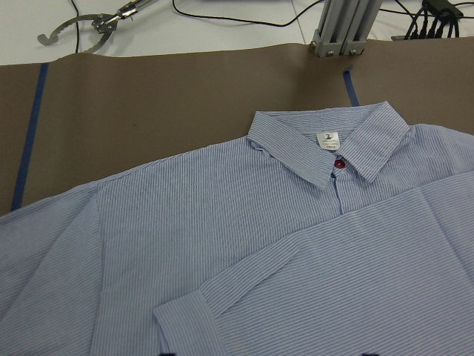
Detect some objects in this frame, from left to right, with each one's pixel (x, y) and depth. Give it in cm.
- blue striped shirt: [85, 269]; 32.7 cm
- metal clamp: [98, 22]; 61.6 cm

